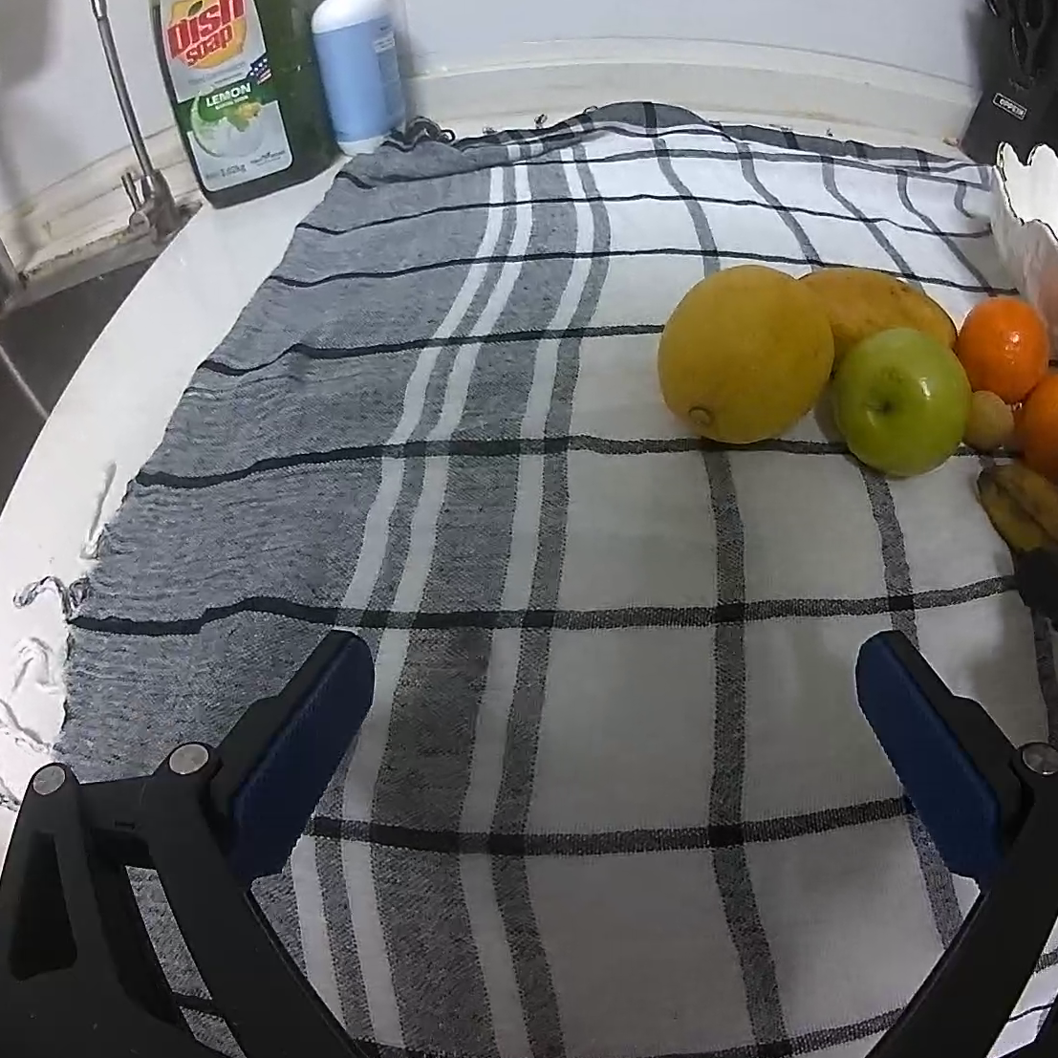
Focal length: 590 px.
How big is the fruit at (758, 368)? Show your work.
Real span ≈ 5.1 cm
Edges: (685, 295), (803, 413)
Span in pixels = √((803 - 685)² + (413 - 295)²) = 167 px
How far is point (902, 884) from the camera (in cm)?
10.9
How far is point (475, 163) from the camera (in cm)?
33.7
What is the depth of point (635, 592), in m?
0.164
